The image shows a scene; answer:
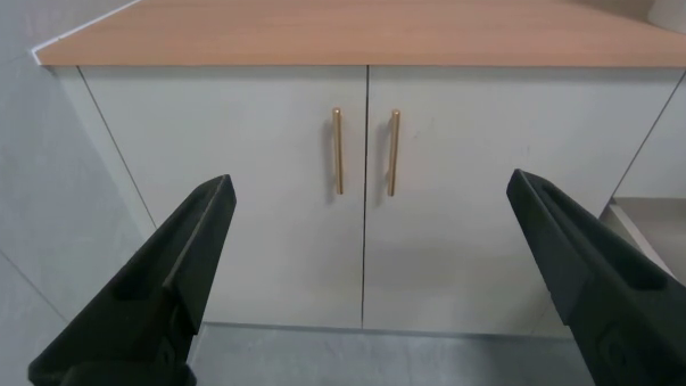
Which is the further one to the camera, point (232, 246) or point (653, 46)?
point (232, 246)

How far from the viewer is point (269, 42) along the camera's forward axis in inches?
19.98

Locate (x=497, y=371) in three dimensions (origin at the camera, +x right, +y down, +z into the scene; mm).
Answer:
(389, 451, 897)

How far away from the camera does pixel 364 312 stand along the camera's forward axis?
841 millimetres

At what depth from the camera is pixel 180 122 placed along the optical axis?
0.547 metres

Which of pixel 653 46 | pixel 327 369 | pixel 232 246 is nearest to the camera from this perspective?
pixel 653 46

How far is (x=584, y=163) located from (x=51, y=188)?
30.95 inches

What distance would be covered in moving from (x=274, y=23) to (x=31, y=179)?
16.52 inches

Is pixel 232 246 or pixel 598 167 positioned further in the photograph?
pixel 232 246

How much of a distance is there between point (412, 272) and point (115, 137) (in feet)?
1.907

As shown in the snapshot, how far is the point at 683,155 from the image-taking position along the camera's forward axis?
0.544 meters

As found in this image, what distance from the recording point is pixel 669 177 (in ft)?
1.869

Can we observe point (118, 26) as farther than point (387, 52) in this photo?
Yes

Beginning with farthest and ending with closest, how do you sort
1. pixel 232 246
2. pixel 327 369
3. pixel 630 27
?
pixel 327 369
pixel 232 246
pixel 630 27

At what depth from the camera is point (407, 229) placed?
662 millimetres

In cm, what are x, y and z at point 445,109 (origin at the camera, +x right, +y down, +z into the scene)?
(14.2, -11.5, 51.1)

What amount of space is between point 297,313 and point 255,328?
0.741 feet

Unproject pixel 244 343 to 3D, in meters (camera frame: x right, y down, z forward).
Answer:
(-0.269, 0.408, 0.977)

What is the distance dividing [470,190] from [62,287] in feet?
2.128

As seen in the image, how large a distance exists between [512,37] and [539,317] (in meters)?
0.626

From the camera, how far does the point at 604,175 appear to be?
56.3 centimetres

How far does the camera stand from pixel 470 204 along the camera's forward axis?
0.616 m

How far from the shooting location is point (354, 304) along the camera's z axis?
2.697ft
